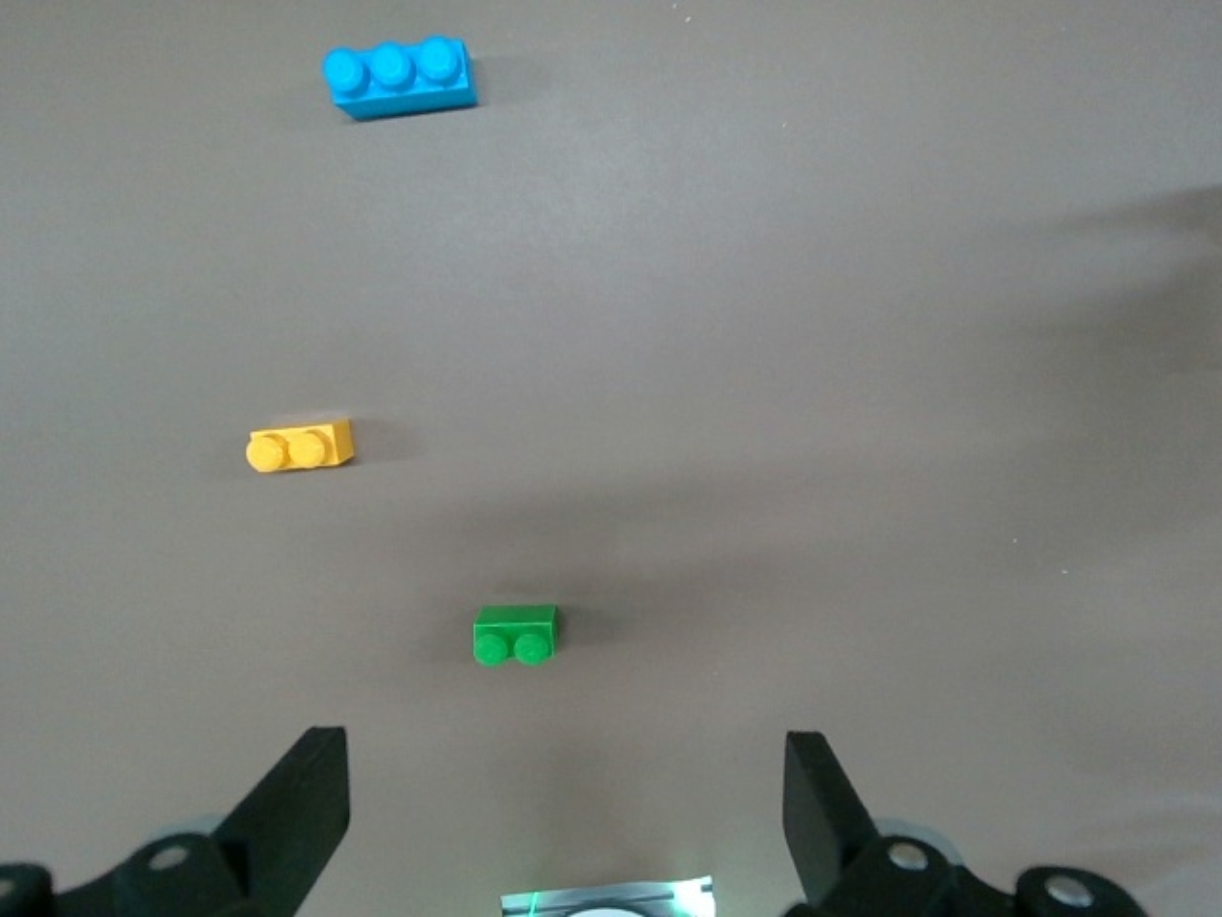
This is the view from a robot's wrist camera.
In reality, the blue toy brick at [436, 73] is 1.8 inches wide.
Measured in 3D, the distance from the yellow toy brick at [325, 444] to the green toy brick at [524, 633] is 8.1 inches.
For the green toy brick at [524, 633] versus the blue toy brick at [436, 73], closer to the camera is the blue toy brick.
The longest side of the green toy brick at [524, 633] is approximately 2.4 inches.
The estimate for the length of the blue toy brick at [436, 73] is 3.8 inches.
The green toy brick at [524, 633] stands 2.1 inches high.
